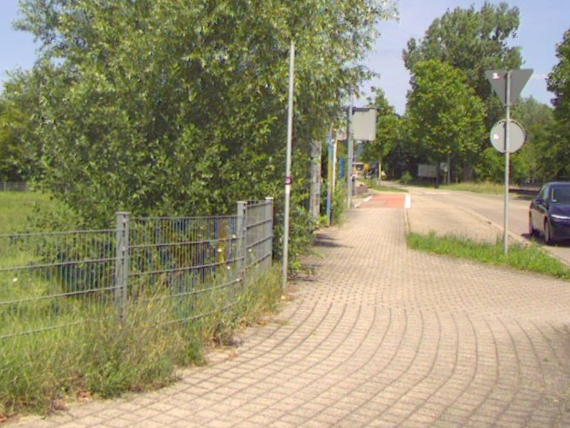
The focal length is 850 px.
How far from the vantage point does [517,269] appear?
14944 millimetres

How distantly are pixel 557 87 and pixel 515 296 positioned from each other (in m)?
45.8

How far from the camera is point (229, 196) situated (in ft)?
36.7

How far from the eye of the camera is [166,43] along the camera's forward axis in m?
11.8

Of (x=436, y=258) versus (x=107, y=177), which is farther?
(x=436, y=258)

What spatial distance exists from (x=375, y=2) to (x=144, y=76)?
17.1ft

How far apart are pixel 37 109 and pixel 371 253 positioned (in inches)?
254

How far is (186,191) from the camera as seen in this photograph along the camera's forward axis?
10.7m

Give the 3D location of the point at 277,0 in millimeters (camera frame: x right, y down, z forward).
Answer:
(-134, -3205, 13225)

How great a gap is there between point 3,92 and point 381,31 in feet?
22.0

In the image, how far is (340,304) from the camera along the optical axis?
31.2ft

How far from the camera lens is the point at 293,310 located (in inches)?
349

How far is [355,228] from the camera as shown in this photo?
21742 mm

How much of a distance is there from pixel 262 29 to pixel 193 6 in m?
1.42

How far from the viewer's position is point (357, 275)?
39.7 ft

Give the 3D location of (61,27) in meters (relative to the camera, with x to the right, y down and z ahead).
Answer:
(-3.69, -2.96, 13.52)

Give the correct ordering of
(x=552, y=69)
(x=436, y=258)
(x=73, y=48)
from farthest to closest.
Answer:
(x=552, y=69), (x=436, y=258), (x=73, y=48)

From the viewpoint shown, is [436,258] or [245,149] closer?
[245,149]

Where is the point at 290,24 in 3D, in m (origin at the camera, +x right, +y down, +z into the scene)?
(0.05, -2.48, 11.53)

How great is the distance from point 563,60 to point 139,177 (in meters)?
46.6

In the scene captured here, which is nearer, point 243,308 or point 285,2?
point 243,308

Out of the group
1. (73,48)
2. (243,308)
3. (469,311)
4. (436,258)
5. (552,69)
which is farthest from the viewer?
(552,69)

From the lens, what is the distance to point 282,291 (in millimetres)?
9908
